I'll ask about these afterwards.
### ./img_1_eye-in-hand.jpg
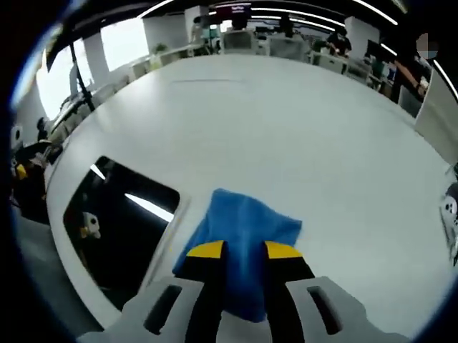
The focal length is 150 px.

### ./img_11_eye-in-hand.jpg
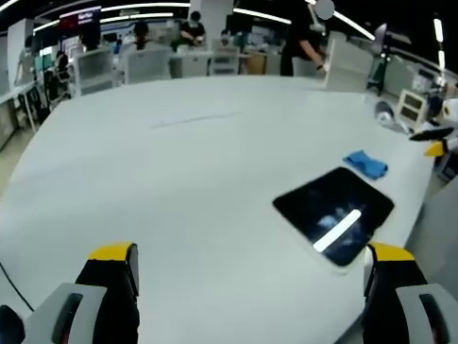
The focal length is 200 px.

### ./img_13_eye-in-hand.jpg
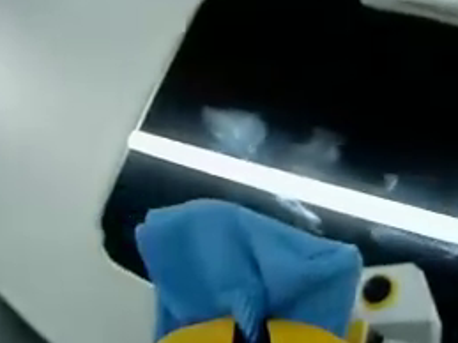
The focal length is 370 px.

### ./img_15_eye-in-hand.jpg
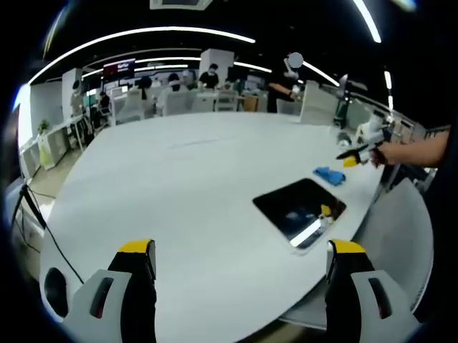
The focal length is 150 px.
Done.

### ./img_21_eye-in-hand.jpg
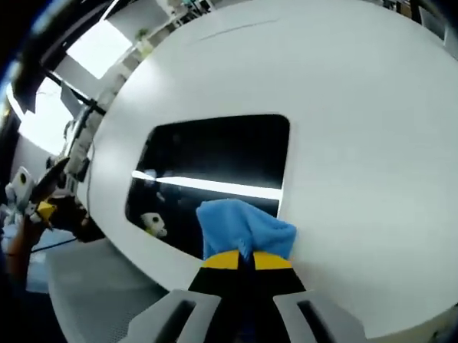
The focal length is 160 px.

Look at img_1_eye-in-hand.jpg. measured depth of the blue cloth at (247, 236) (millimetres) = 103
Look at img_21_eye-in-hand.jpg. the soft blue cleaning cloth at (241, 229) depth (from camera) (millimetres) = 106
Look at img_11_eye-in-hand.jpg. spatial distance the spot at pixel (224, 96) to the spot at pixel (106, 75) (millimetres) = 1750
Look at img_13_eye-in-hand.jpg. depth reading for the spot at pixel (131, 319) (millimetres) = 155
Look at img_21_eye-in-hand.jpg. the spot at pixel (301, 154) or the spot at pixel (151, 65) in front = spot at pixel (301, 154)
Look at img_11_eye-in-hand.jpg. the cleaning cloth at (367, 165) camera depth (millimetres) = 410
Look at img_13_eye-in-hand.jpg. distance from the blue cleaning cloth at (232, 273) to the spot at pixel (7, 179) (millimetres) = 185
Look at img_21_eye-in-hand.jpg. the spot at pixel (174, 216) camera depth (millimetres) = 167
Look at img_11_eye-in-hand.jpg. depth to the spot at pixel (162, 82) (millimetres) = 1005
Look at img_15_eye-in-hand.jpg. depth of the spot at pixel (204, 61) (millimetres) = 3839
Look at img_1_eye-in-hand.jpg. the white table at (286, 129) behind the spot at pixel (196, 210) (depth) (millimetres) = 79
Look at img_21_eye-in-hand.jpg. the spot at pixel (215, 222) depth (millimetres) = 117
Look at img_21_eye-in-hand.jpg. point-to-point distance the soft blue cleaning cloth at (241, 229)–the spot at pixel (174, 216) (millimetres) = 93
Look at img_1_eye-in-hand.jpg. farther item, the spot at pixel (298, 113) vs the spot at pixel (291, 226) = spot at pixel (298, 113)
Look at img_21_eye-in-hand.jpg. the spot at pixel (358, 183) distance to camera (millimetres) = 105
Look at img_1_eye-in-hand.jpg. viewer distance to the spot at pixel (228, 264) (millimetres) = 95
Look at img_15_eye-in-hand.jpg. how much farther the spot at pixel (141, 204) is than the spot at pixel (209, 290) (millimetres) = 123
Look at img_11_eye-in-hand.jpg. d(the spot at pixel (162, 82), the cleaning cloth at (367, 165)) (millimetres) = 1058
